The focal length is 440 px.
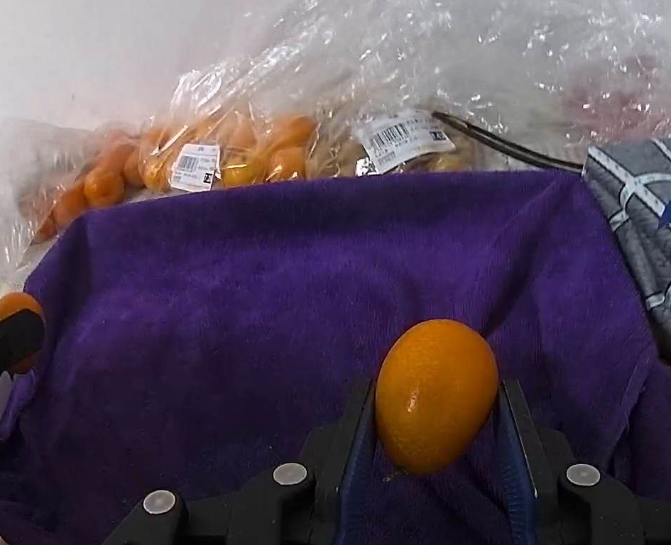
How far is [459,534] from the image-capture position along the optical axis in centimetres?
11.5

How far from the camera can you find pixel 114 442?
17.3 centimetres

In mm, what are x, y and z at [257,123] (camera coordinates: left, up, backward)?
(62, 109, -310)

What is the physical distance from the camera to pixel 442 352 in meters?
0.104

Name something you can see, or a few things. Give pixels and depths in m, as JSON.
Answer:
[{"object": "oval orange", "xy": [436, 405], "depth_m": 0.095}]

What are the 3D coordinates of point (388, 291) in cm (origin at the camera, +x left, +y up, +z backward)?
(-2.4, -0.9, -19.7)

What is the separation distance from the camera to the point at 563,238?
0.170 metres

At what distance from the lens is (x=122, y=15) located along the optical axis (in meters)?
0.349

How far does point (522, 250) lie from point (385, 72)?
0.176 m

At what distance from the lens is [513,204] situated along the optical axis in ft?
0.635

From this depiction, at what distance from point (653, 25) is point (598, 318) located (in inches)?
10.38

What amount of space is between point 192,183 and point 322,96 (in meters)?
0.116

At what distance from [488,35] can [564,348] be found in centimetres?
23.7

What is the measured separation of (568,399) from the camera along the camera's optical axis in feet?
0.418

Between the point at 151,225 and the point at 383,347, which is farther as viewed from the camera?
the point at 151,225

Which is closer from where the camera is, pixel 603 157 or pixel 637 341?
pixel 637 341

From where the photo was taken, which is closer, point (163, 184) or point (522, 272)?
point (522, 272)

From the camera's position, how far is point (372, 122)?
265mm
